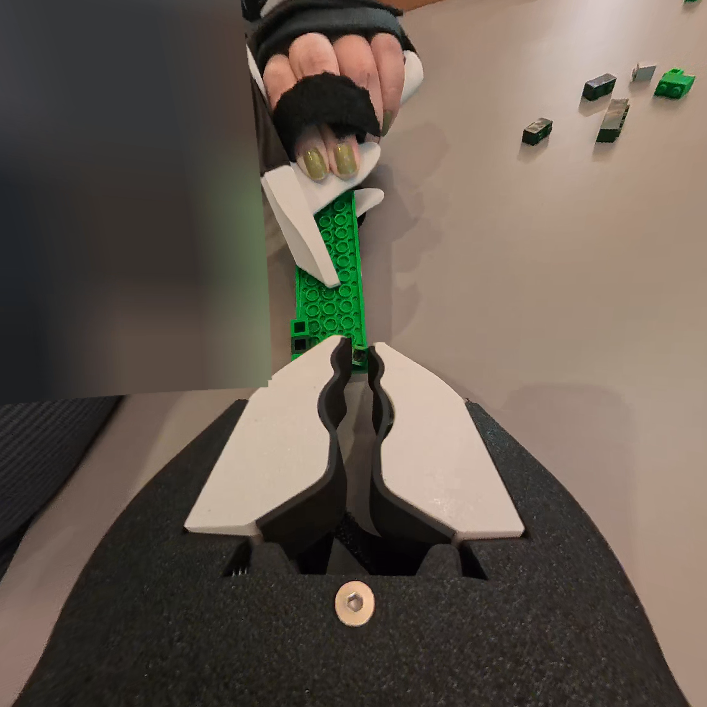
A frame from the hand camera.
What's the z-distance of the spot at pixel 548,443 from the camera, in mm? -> 138 millimeters
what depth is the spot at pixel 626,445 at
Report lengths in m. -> 0.131 meters
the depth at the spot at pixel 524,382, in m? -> 0.154 meters
